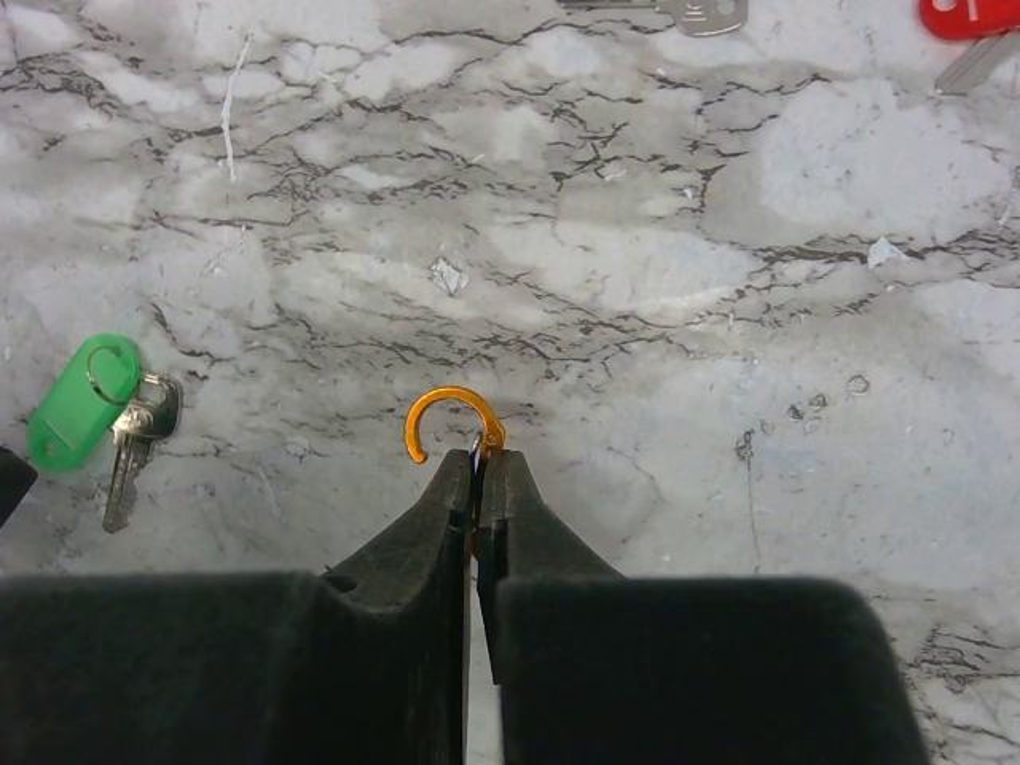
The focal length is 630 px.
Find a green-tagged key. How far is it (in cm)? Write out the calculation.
Location: (93, 389)
Edges: (54, 382), (112, 422)
Span in the image = sqrt((112 - 54)**2 + (422 - 382)**2) = 70 px
Actual span ~ 2.3 cm
Depth = focal length * actual span / span in the image = 630 * 2.3 / 70 = 20.7 cm
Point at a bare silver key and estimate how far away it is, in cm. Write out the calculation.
Location: (150, 418)
Edges: (105, 505), (169, 378)
Span in the image = sqrt((169 - 105)**2 + (505 - 378)**2) = 142 px
Actual span ~ 4.5 cm
Depth = focal length * actual span / span in the image = 630 * 4.5 / 142 = 20.0 cm
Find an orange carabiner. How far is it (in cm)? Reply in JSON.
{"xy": [494, 434], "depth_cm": 14.9}
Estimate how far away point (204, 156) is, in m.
0.188
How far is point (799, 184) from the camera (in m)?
0.175
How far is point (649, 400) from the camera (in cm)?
18.1
